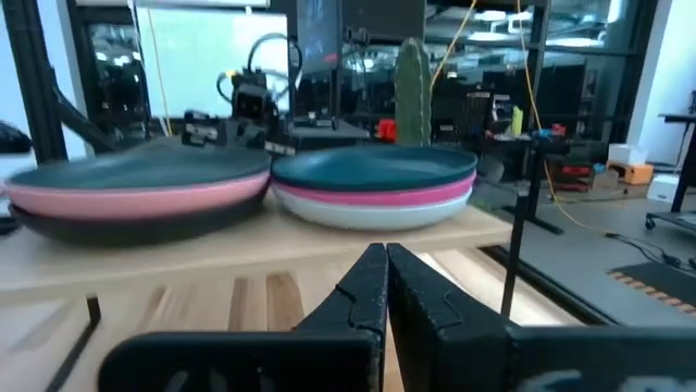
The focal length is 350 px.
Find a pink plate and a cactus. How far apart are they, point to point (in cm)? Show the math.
Pink plate: pixel (433, 195), depth ≈ 27.0 cm
Cactus: pixel (411, 80), depth ≈ 63.4 cm
Difference across the image ≈ 21.3 cm
Depth difference = 63.4 − 27.0 = 36.4 cm
Straight-line distance = √(difference across the image² + depth difference²) = √(21.3² + 36.4²) = 42.2 cm
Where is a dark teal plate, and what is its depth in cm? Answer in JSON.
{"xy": [363, 168], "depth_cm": 40.1}
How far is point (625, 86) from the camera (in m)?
4.51
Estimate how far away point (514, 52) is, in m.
3.89
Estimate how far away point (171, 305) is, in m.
0.43
